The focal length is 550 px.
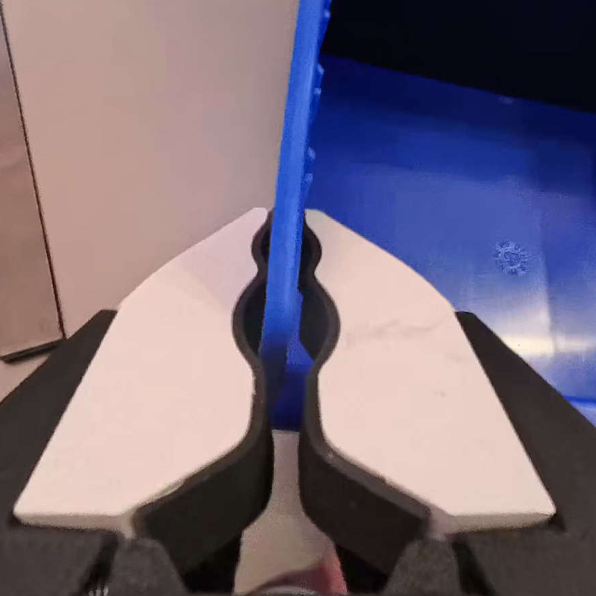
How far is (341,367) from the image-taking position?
0.274ft

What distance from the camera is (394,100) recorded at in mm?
220

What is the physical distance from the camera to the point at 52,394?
7.9 centimetres

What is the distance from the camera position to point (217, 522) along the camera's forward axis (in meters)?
0.073

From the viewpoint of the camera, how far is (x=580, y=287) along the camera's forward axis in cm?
21.7

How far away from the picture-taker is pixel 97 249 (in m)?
0.229

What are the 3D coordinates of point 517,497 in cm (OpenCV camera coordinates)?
(2.6, 2.3, 6.7)

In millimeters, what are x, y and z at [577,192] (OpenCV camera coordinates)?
(117, -45, 228)

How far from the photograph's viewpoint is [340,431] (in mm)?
74

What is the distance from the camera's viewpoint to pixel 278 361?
10.5 cm

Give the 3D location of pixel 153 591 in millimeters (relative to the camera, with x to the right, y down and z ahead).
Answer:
(-15, 29, 57)

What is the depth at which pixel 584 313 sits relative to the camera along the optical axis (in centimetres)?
21.5
